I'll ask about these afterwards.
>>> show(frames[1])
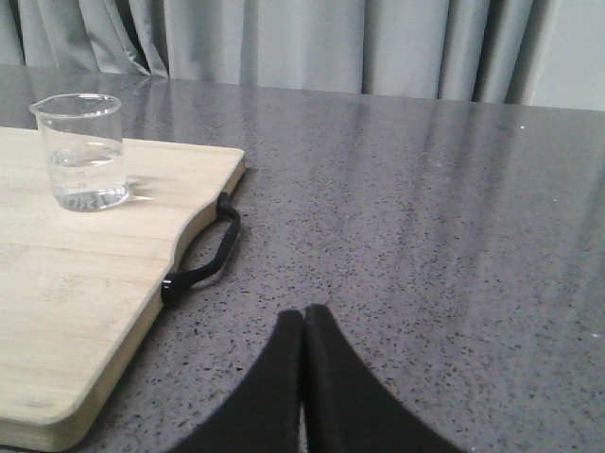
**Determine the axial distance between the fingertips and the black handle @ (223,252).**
approximately 14.0 centimetres

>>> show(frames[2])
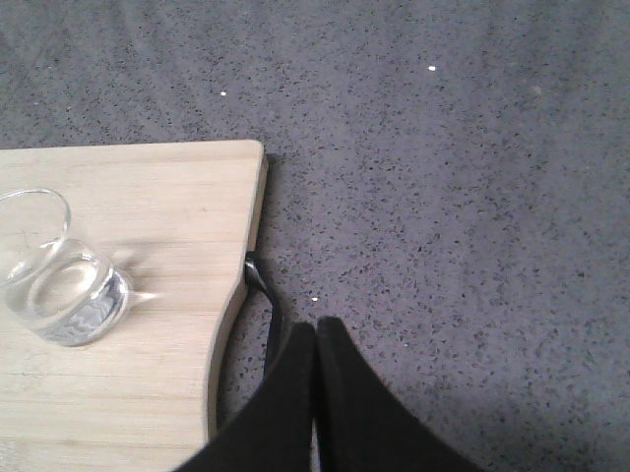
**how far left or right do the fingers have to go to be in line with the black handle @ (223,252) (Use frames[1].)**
4.5 centimetres left

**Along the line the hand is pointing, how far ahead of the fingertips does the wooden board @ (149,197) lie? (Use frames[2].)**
approximately 16.7 centimetres

